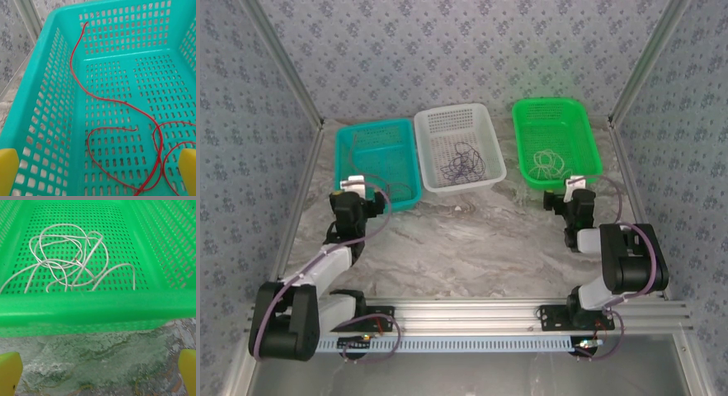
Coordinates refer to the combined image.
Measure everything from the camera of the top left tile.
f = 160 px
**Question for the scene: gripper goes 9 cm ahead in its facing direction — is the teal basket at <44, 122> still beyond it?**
no

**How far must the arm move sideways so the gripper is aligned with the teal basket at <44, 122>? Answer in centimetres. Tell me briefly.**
Roughly 5.6 cm to the left.

